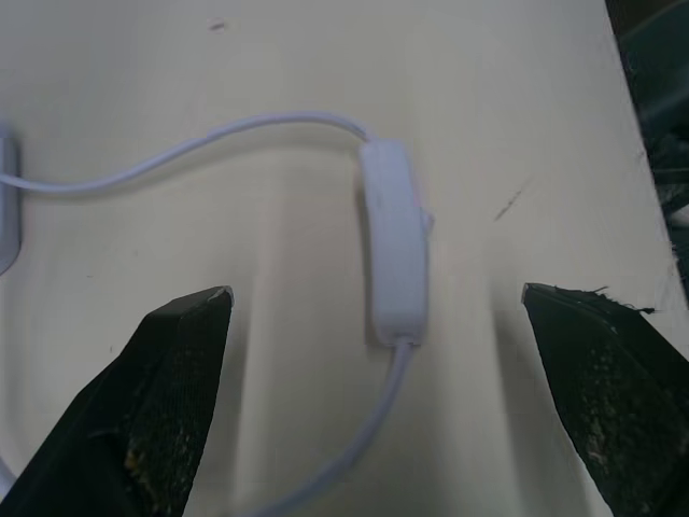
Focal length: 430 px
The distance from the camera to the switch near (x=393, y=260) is 110mm.
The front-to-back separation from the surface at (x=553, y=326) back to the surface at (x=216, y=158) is 69mm.
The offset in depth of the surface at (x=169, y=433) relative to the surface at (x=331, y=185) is -80mm.
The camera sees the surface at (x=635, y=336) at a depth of 69mm.
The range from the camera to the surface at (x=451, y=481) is 109mm.
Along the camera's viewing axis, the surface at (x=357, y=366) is 123mm out.
